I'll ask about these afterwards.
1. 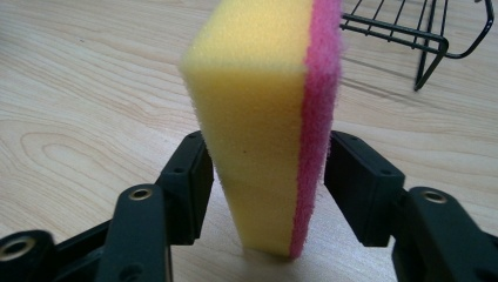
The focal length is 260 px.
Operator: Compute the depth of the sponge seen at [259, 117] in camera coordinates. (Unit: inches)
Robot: roughly 2.4 in
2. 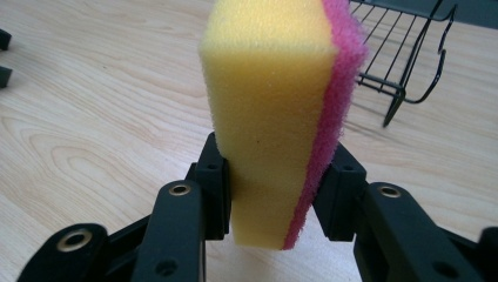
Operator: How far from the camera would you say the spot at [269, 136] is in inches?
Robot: roughly 2.7 in
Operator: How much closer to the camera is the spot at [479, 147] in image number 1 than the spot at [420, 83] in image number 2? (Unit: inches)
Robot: 4.5 in
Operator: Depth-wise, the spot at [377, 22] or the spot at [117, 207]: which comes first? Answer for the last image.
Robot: the spot at [117, 207]
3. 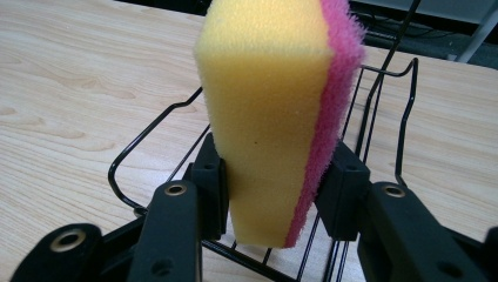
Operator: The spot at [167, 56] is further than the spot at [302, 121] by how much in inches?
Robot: roughly 9.4 in
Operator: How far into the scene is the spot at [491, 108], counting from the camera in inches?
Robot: roughly 9.5 in
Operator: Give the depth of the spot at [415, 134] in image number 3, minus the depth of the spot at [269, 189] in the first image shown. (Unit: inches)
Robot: 5.4 in
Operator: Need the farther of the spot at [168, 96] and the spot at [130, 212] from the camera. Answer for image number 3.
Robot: the spot at [168, 96]
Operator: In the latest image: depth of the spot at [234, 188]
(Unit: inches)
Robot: roughly 3.3 in
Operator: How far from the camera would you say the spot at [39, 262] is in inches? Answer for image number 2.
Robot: roughly 2.0 in
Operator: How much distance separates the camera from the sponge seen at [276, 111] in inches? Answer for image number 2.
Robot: roughly 2.4 in
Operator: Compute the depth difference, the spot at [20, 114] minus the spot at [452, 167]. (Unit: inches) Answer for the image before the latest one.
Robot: roughly 1.5 in
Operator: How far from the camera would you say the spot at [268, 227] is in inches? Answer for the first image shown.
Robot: roughly 4.1 in
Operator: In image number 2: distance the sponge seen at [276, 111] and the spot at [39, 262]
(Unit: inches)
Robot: roughly 2.4 in
